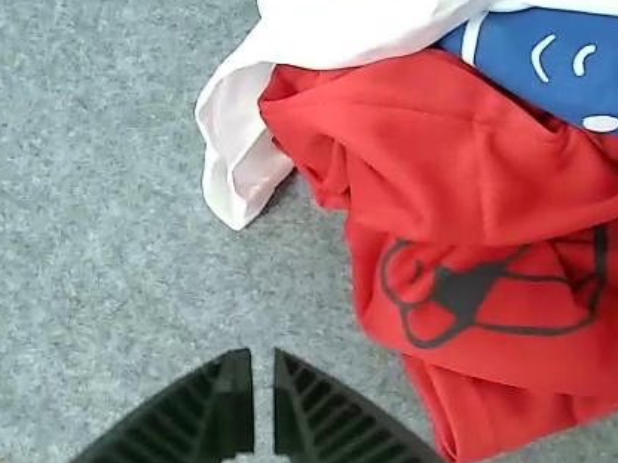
In this image, the depth of the red shirt located at <516, 270> is roughly 24 cm.
Straight-line distance, the spot at pixel <418, 12> to the red shirt located at <516, 270>: 10 cm.
The spot at pixel <418, 12> appears at a camera distance of 20 cm.
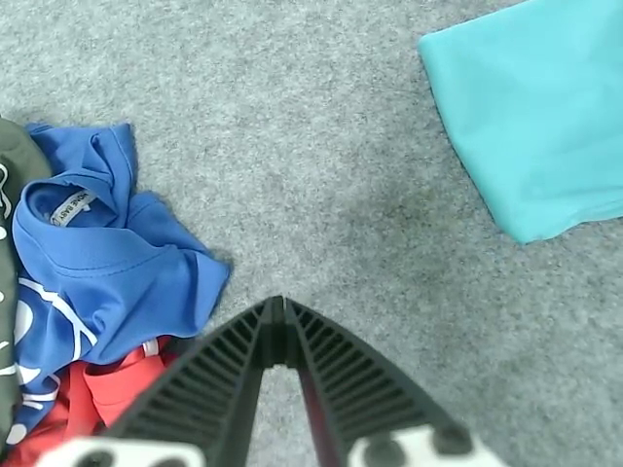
In this image, the depth of the blue shirt located at <108, 264> is roughly 22 cm.
Straight-line distance, the blue shirt located at <108, 264> to the spot at pixel <567, 23>: 28 cm.
The spot at pixel <301, 15> appears at a camera distance of 31 cm.
